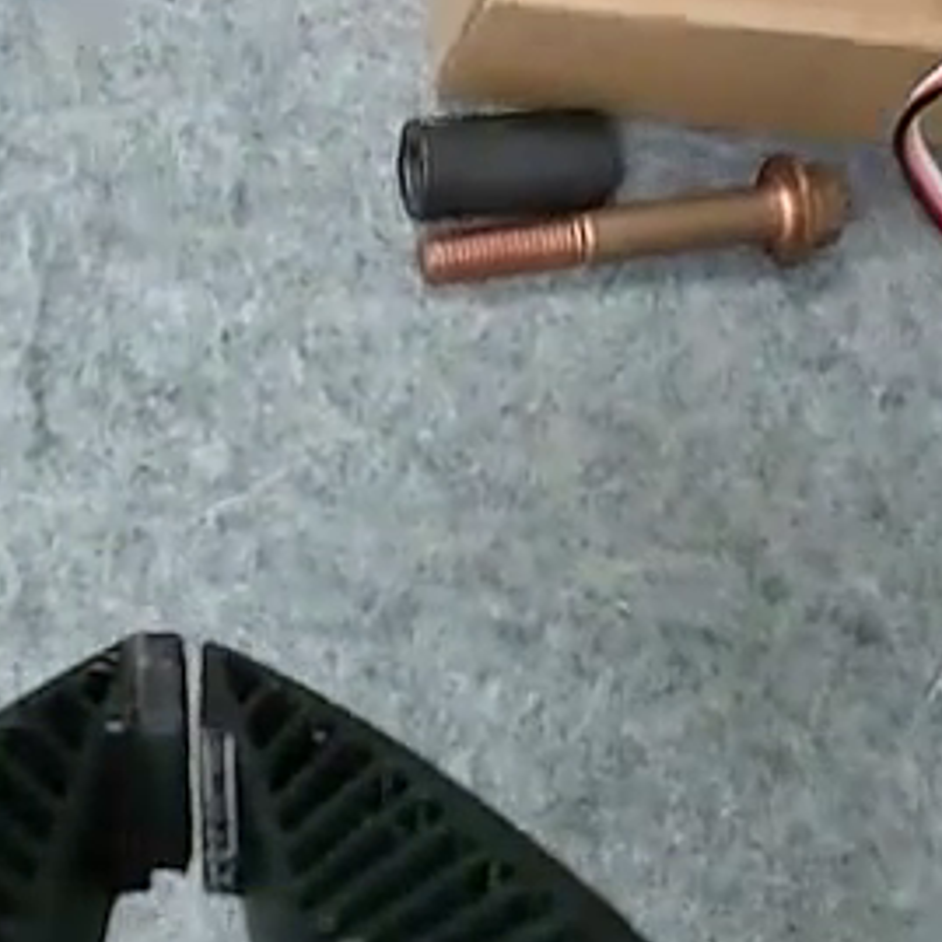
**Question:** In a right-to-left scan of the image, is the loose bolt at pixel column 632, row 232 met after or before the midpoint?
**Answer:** Before.

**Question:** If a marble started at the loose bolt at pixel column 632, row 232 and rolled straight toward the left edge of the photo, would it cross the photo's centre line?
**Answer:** Yes.

